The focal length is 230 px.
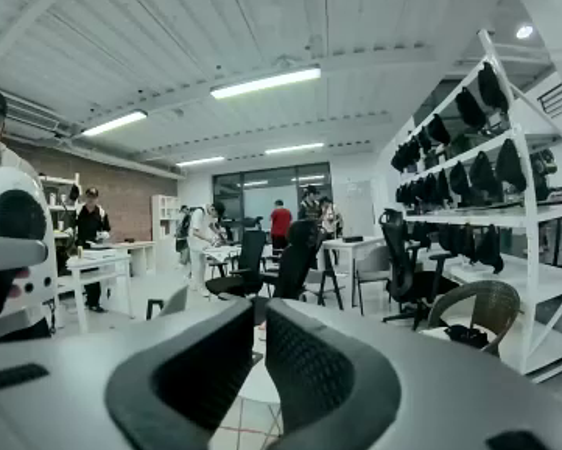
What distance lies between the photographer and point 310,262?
5.752 feet

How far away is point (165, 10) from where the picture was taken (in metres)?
1.296

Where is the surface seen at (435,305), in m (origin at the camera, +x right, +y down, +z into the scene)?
(0.944, 0.520, 1.314)

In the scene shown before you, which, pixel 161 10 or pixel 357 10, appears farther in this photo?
pixel 357 10

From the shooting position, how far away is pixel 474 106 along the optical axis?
1.055m

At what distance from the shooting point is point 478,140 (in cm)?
137.5

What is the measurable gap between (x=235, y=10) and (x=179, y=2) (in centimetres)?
47.7

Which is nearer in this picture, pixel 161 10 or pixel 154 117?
pixel 161 10

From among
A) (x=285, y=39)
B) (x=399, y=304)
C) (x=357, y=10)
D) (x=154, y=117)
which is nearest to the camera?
(x=357, y=10)

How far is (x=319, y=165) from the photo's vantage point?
178.26 inches

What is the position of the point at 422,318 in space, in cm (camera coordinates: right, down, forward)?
(133.6, 91.3, 204.1)

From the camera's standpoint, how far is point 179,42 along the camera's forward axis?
1.720 metres

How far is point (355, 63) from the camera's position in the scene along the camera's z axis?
213.5 cm

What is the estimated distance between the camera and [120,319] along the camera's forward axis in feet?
7.898

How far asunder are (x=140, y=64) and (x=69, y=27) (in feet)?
2.842

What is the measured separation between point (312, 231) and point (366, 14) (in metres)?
2.013

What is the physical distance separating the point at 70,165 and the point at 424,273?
5592 mm

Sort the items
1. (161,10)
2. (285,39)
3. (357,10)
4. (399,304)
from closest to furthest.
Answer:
1. (161,10)
2. (357,10)
3. (285,39)
4. (399,304)

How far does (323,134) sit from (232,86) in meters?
2.462

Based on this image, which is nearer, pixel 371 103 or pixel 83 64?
pixel 83 64

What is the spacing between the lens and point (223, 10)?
1.426 meters

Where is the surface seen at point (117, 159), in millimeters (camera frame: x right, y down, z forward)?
(-3365, -1260, 4037)

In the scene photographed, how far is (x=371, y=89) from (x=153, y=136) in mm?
3971
